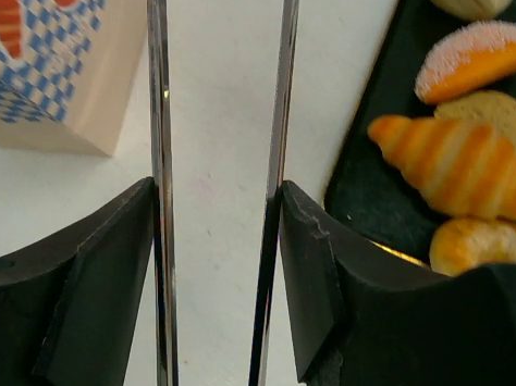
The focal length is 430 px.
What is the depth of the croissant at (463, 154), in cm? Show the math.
True size ≈ 7.5 cm
Edges: (460, 215), (465, 121)
Apparent size = √((465 − 460)² + (215 − 121)²) = 94 px
Depth = focal length × true size / apparent size = 430 × 7.5 / 94 = 34.3 cm
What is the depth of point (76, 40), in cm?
36.8
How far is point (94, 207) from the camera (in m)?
0.446
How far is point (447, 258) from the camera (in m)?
0.311
